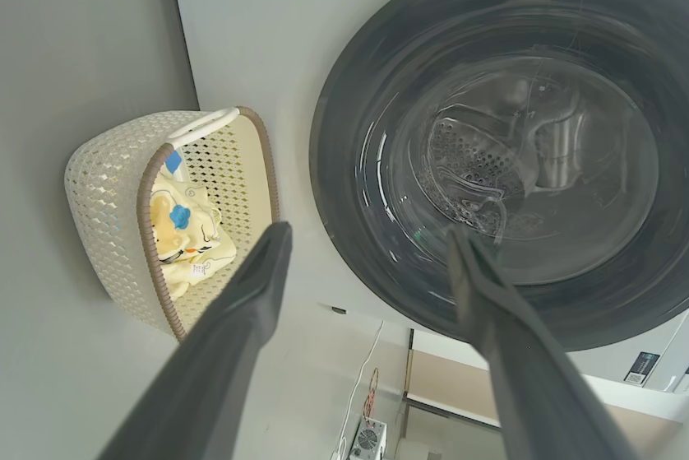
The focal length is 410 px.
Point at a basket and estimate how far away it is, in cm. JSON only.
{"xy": [109, 216], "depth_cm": 36.9}
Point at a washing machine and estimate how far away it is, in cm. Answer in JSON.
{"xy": [562, 70], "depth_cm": 41.3}
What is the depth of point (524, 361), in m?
0.07
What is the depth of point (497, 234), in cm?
53.8
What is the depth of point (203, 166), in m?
0.58
